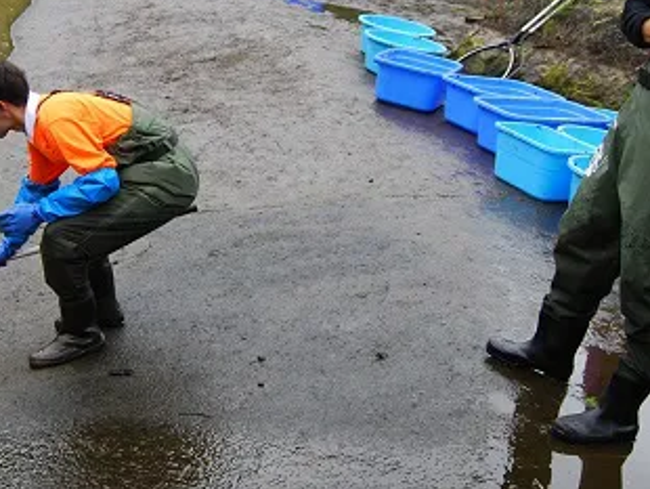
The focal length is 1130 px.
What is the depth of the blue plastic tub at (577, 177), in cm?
602.7
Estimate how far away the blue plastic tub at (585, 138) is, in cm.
684.4
